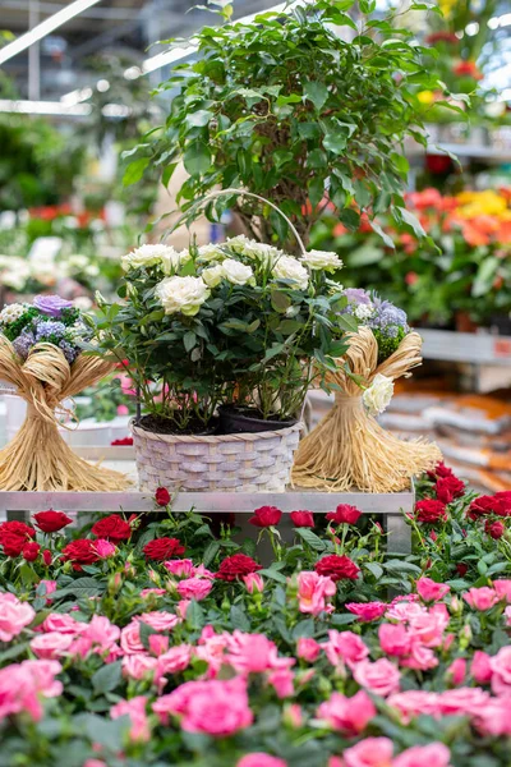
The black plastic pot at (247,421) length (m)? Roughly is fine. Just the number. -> 0.1
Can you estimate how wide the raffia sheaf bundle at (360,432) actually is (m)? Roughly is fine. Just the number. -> 0.2
